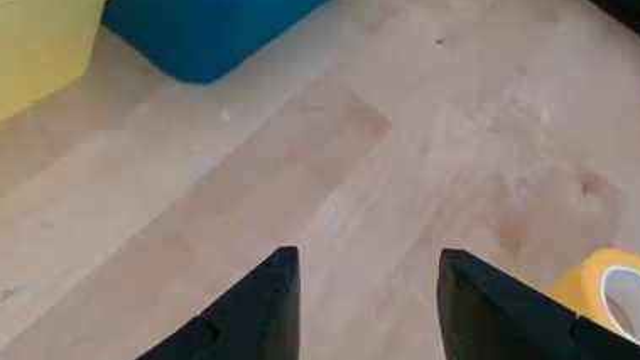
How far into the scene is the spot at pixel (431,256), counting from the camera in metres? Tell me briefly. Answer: Depth: 0.263 meters.
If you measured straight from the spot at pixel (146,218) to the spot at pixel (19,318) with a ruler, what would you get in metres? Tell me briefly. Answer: That's roughly 0.058 meters.
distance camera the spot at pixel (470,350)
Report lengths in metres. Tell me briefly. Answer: Depth: 0.087 meters.
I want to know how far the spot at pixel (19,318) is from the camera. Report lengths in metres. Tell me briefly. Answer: Roughly 0.187 meters.
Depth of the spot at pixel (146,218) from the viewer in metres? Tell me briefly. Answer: It's about 0.224 meters away.
